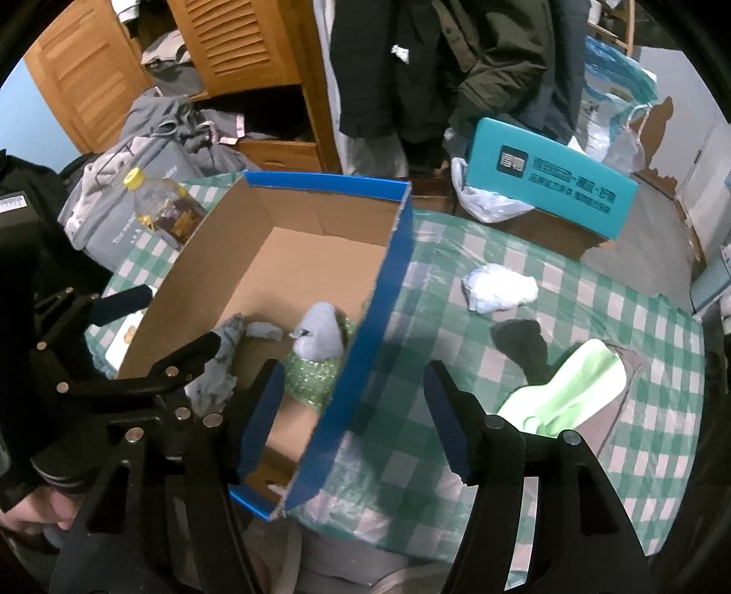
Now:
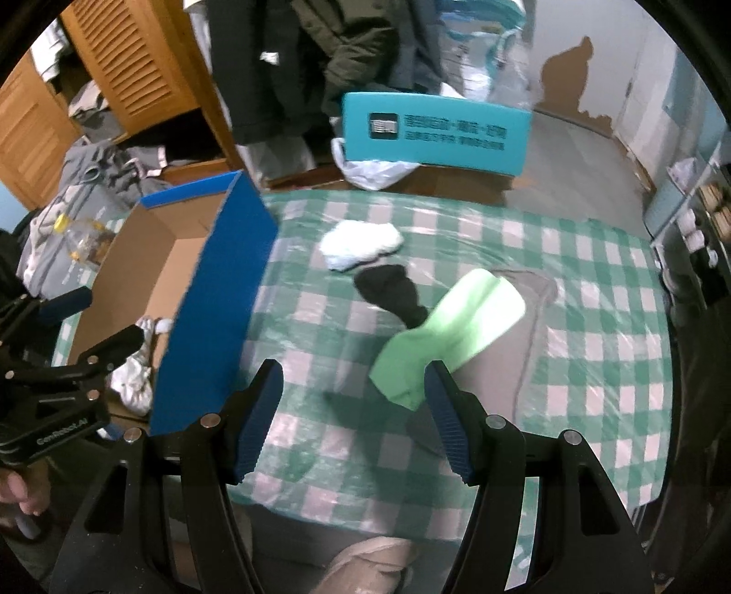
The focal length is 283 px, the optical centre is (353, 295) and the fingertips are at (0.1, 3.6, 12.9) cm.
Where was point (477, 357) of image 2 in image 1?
[586, 421]
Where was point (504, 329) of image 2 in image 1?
[609, 400]
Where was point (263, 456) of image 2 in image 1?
[376, 494]
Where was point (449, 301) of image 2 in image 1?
[569, 364]
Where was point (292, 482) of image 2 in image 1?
[403, 520]
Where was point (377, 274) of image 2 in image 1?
[520, 328]
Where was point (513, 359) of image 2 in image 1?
[606, 424]
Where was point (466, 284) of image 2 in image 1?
[583, 351]
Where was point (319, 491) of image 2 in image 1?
[426, 528]
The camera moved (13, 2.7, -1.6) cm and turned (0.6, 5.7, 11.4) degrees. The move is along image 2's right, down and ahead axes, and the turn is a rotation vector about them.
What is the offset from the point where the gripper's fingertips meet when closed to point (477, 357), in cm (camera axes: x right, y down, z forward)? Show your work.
Same point in image 1: (586, 421)
Lens distortion: too large to triangulate
Depth by eye ≈ 23.5 cm
Right of the camera ≈ 11.2 cm
Down from the camera ≈ 5.6 cm
From the fingertips = (right, down, depth) − fingertips = (11.2, 5.6, 23.5) − (0.1, 3.6, 12.9) = (11.1, 2.0, 10.6) cm
Would the fingertips close on that exact spot? no
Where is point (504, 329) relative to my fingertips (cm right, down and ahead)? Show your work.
Same point in image 1: (609, 400)
Lens distortion: too large to triangulate
Depth by eye ≈ 22.9 cm
Right of the camera ≈ 13.7 cm
Down from the camera ≈ 3.0 cm
From the fingertips = (right, down, depth) − fingertips = (13.7, 3.0, 22.9) − (0.1, 3.6, 12.9) = (13.6, -0.6, 10.0) cm
Would the fingertips close on that exact spot? no
